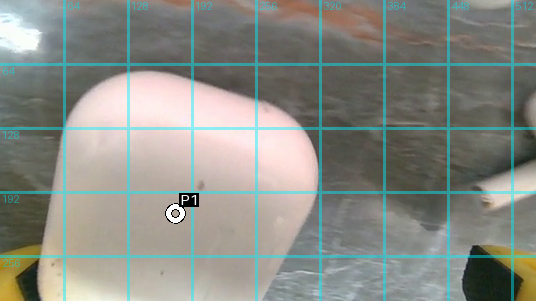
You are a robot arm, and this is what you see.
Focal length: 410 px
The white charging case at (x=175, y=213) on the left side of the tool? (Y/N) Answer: Y.
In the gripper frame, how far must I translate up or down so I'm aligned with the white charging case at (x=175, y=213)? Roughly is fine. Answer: Target offset 29 mm up.
